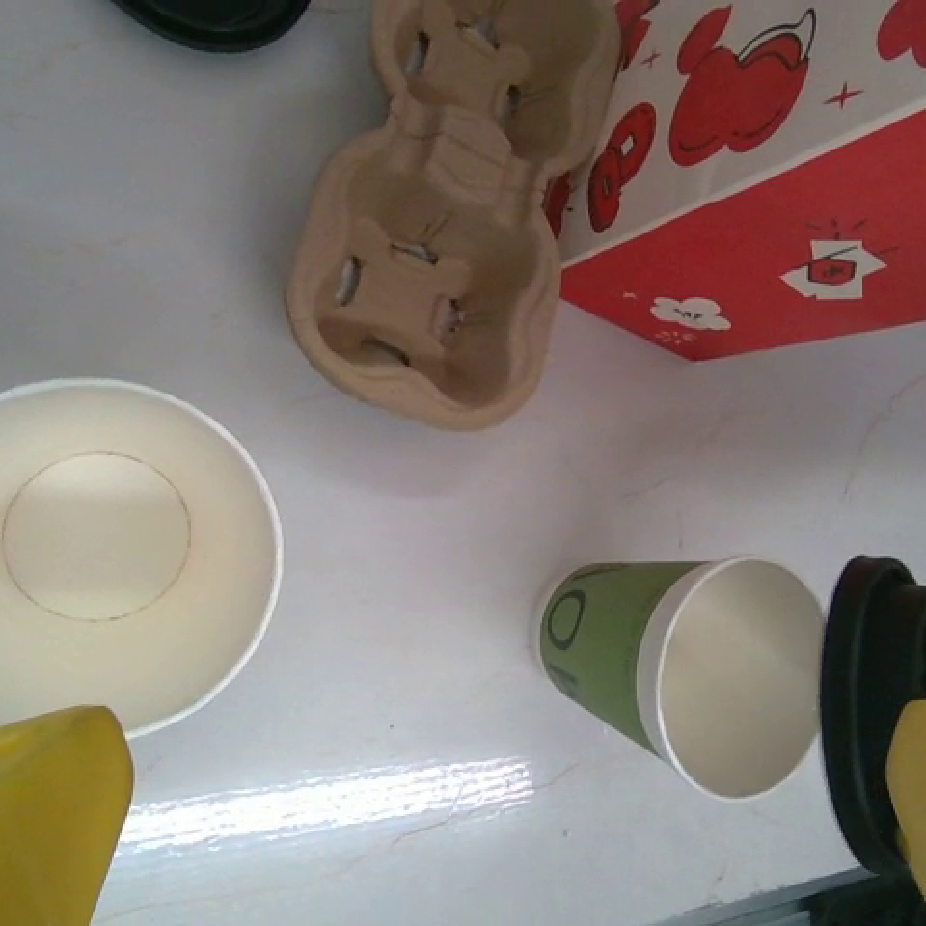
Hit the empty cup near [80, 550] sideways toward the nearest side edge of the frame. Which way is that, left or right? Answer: left
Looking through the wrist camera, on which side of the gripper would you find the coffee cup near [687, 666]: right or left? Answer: right
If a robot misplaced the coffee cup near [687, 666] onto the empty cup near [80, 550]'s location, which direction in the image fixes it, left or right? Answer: right
